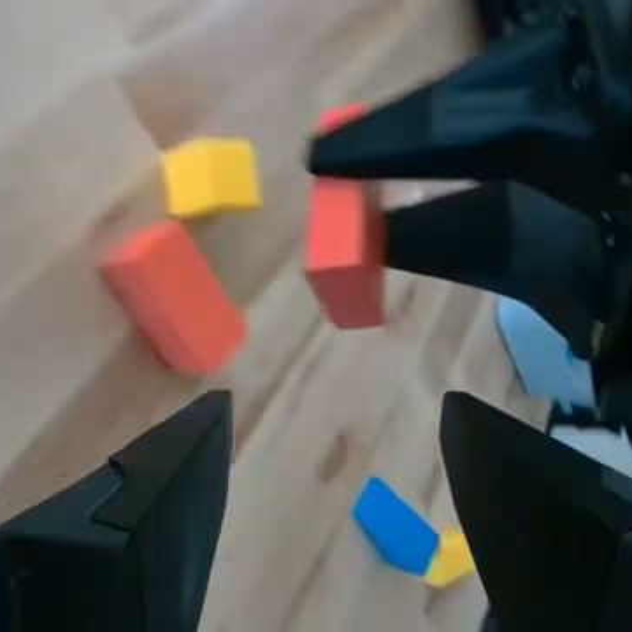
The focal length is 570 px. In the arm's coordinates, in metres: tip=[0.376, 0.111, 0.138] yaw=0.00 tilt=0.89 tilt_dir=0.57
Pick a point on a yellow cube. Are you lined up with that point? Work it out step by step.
Yellow cube: at (208, 176)
Where the gripper would land if lowered straight down: (32, 396)
Gap right in the picture ≈ 0.060 m
Gap up in the picture ≈ 0.094 m
Picture right, in the arm's axes = (cos(yaw), sin(yaw)) = (cos(0.00), sin(0.00)) = (1.000, 0.000)
Picture up, in the arm's axes = (-sin(yaw), cos(yaw)) = (0.000, 1.000)
Move = gap right × picture right + gap up × picture up = 0.060 × (1.000, 0.000) + 0.094 × (0.000, 1.000) = (0.060, 0.094) m
Target = tip + move = (0.376, 0.111) + (0.060, 0.094) = (0.436, 0.205) m
Distance to move = √(0.060² + 0.094²) = 0.112 m
Lined up (within 0.02 m)? 0.112 ≥ 0.02, so no
